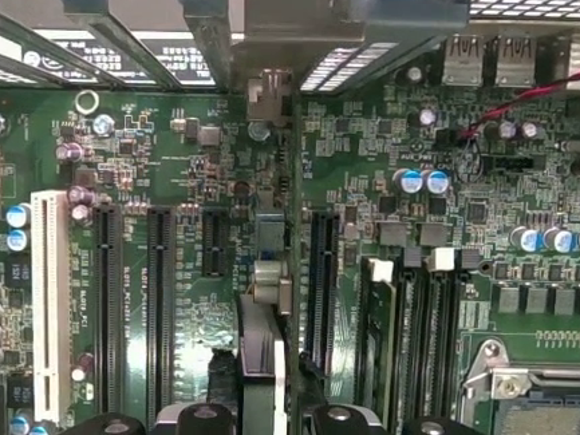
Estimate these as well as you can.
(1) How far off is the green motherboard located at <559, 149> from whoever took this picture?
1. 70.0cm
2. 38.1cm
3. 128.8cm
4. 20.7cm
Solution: 4. 20.7cm
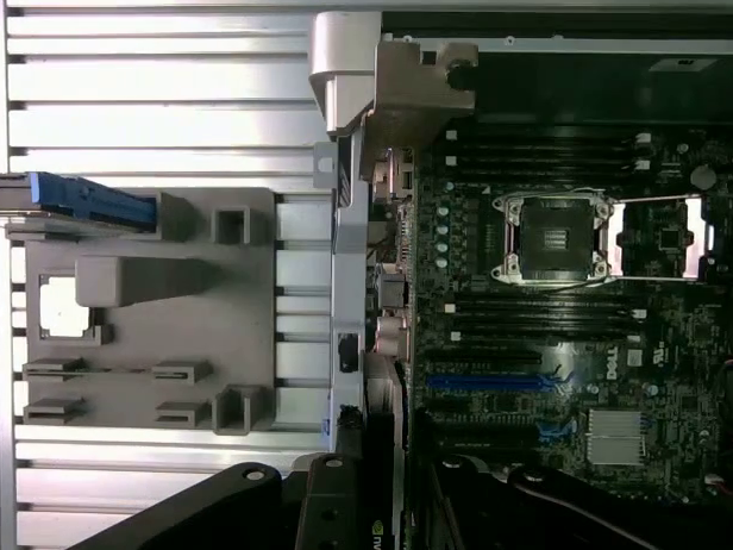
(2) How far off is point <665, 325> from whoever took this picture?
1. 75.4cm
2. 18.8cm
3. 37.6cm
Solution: 3. 37.6cm
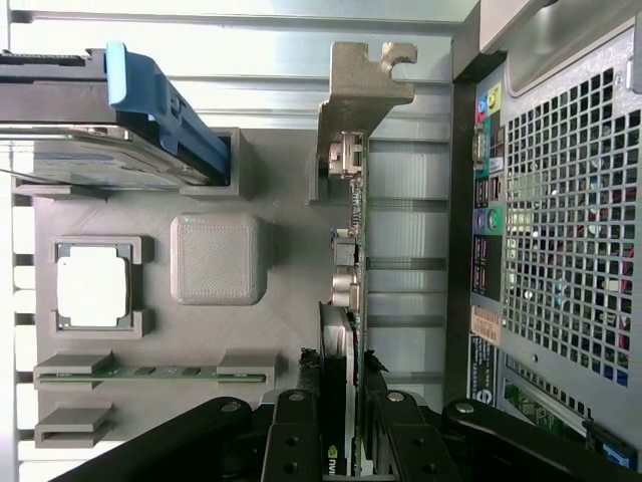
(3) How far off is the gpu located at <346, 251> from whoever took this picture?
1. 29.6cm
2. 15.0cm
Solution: 2. 15.0cm
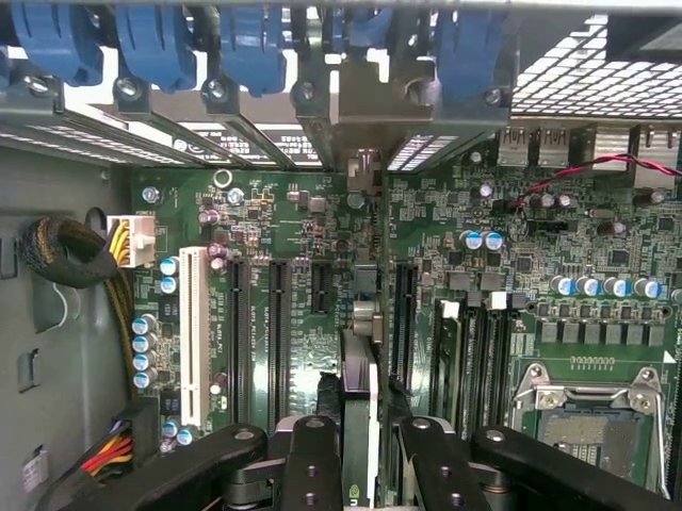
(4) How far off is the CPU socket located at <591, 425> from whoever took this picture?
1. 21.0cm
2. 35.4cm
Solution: 1. 21.0cm
